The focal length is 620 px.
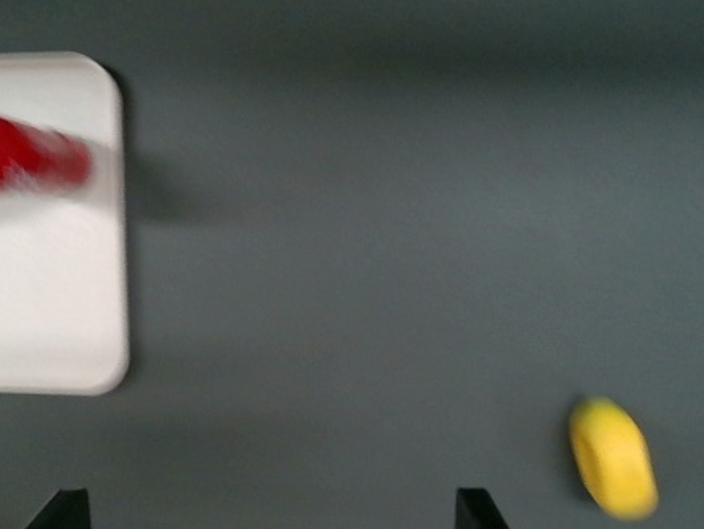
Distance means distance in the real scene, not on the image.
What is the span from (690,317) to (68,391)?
1.659 feet

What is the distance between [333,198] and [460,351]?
0.520 feet

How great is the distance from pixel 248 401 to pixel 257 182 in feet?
0.583

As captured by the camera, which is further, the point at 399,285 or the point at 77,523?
the point at 399,285

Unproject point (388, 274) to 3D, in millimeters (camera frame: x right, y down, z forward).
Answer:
(28, 8, 496)

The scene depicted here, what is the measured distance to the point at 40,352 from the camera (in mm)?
493

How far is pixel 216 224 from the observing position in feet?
1.608

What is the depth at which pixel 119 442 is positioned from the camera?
0.500 metres

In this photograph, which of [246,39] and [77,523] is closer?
[77,523]

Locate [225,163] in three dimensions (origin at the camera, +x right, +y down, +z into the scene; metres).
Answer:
(-0.100, -0.080, 0.487)

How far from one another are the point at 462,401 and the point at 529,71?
26.2 cm

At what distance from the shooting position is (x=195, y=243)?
491 mm

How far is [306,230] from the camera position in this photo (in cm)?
49.2

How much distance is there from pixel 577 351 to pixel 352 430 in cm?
19.0

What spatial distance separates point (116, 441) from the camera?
1.641 ft

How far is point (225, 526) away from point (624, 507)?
1.023ft

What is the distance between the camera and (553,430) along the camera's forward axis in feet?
1.665

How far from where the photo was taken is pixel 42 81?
1.569 feet

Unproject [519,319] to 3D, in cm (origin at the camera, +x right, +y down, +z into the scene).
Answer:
(13.2, 4.4, 50.1)

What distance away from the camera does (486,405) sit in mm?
505
